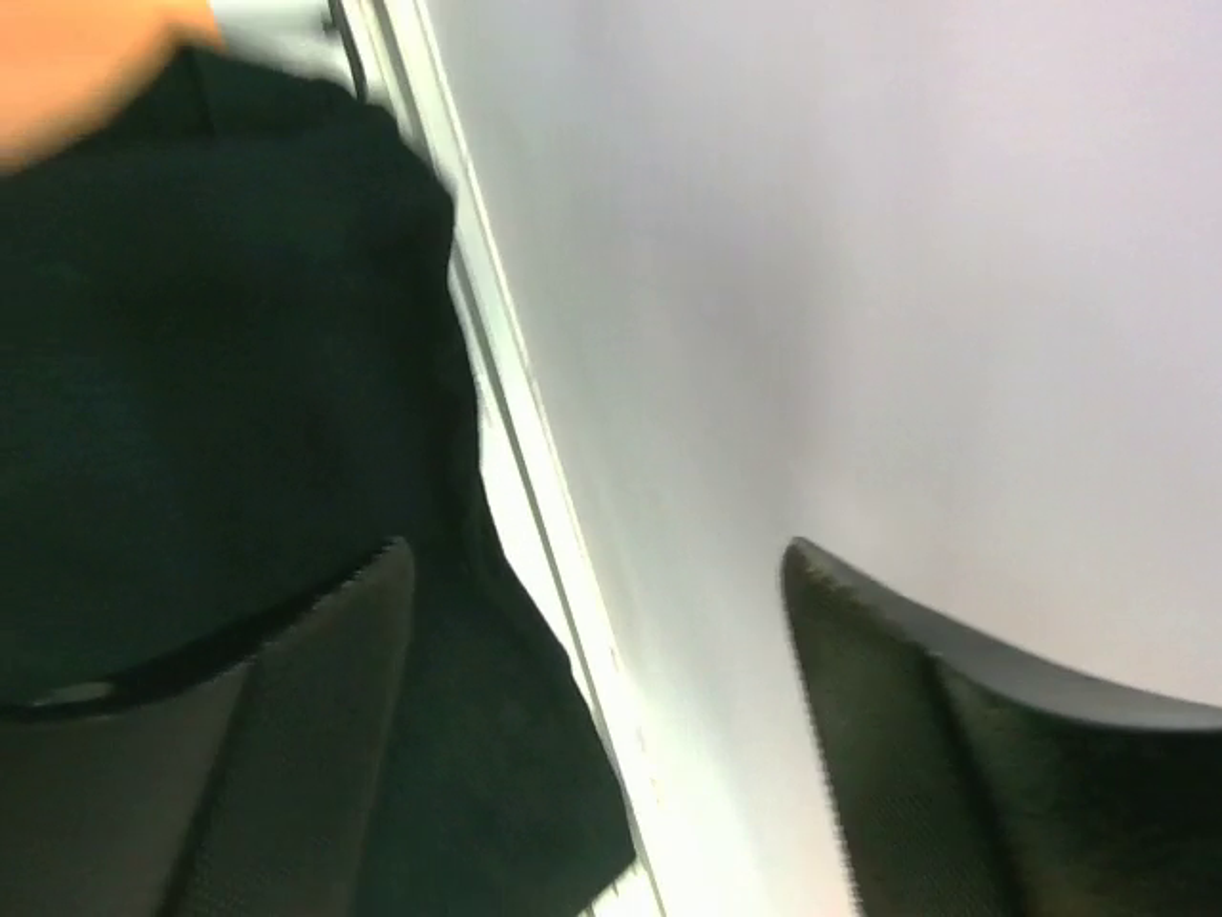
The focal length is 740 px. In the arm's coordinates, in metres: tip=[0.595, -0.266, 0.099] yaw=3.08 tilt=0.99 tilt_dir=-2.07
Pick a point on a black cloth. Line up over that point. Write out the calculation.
Black cloth: pixel (239, 386)
Where the gripper would land: (474, 528)
Gap right in the image ≈ -0.057 m
Gap up in the image ≈ 0.037 m
Image right, in the arm's axes = (cos(yaw), sin(yaw)) = (cos(3.08), sin(3.08)) = (-0.998, 0.062)
Image up, in the arm's axes = (-sin(yaw), cos(yaw)) = (-0.062, -0.998)
Move = gap right × image right + gap up × image up = -0.057 × (-0.998, 0.062) + 0.037 × (-0.062, -0.998) = (0.055, -0.040) m
New position = tip + move = (0.595, -0.266) + (0.055, -0.040) = (0.650, -0.306) m
Distance to move = √(0.055² + (-0.040)²) = 0.068 m
Already lined up (within 0.02 m)? 0.068 ≥ 0.02, so no
